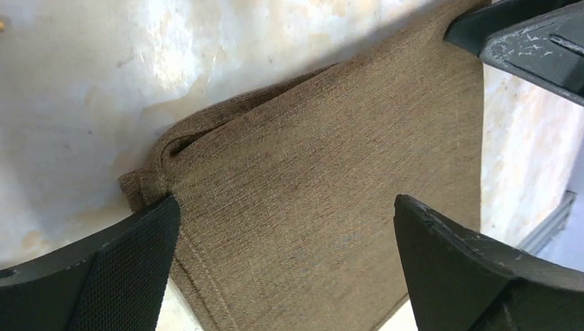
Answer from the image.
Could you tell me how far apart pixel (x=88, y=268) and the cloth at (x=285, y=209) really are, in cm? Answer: 12
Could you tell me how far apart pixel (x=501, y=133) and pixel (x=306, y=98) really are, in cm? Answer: 27
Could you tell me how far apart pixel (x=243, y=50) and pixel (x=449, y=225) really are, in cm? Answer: 10
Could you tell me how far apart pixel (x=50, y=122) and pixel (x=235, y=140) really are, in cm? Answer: 7
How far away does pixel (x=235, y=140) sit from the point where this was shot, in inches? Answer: 6
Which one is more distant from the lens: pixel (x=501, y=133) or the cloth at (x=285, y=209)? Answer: pixel (x=501, y=133)
